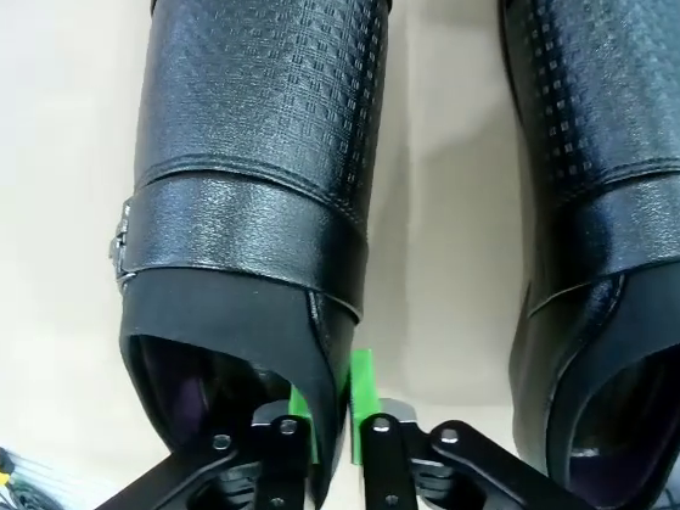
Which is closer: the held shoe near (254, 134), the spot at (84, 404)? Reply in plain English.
The held shoe near (254, 134).
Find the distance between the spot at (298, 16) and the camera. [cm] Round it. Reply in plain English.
The depth is 10 centimetres.
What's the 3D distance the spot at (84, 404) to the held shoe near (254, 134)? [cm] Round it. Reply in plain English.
26 centimetres or so.
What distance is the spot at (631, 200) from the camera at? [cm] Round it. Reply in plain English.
The spot at (631, 200) sits about 9 centimetres away.
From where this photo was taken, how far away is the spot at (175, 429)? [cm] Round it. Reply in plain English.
Close to 12 centimetres.
